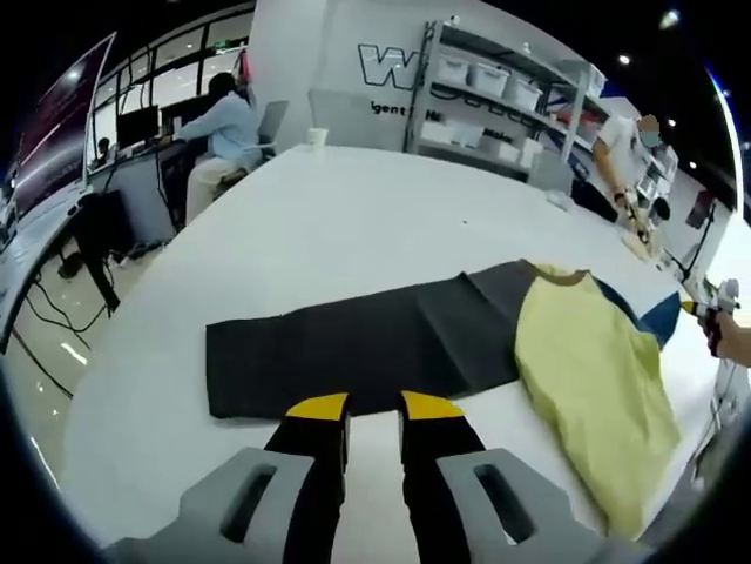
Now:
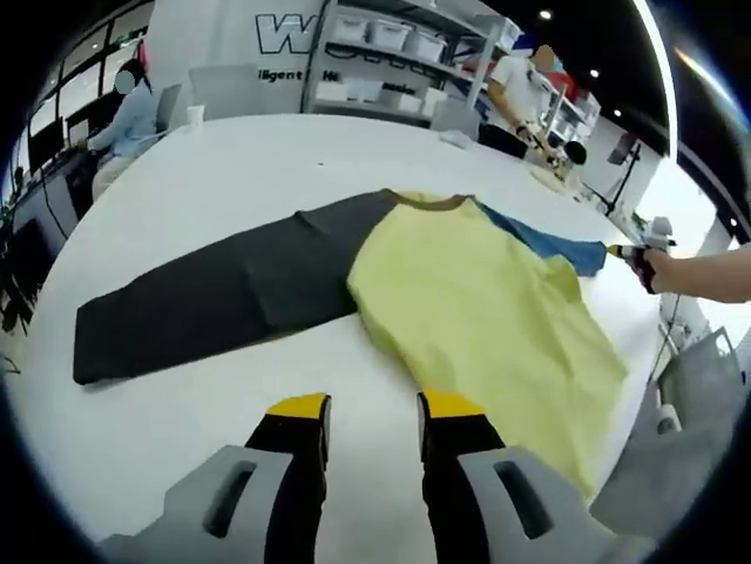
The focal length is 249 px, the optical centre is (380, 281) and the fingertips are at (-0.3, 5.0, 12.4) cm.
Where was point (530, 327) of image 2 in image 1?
[626, 398]
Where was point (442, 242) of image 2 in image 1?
[572, 318]
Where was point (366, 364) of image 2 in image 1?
[519, 423]
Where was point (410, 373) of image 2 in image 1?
[558, 435]
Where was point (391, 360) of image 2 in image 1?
[543, 422]
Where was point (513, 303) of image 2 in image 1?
[616, 376]
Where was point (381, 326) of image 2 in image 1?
[546, 395]
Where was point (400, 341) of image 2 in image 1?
[559, 409]
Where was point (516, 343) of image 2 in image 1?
[617, 411]
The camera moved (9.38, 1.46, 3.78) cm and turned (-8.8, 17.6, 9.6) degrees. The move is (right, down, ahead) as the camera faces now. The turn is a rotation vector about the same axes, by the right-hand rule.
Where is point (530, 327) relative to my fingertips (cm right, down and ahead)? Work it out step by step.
Match in image 1: (626, 398)
Lens distortion: too large to triangulate
Depth ≈ 22.1 cm
Right of the camera ≈ 15.6 cm
Down from the camera ≈ 4.7 cm
Offset = (right, down, depth) - fingertips = (15.6, 4.7, 22.1) - (-0.3, 5.0, 12.4) = (15.9, -0.3, 9.7) cm
Between the fingers? no
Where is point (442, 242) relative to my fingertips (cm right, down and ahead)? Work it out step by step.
Match in image 1: (572, 318)
Lens distortion: too large to triangulate
Depth ≈ 28.7 cm
Right of the camera ≈ 7.4 cm
Down from the camera ≈ -4.6 cm
Offset = (right, down, depth) - fingertips = (7.4, -4.6, 28.7) - (-0.3, 5.0, 12.4) = (7.7, -9.6, 16.3) cm
Between the fingers? no
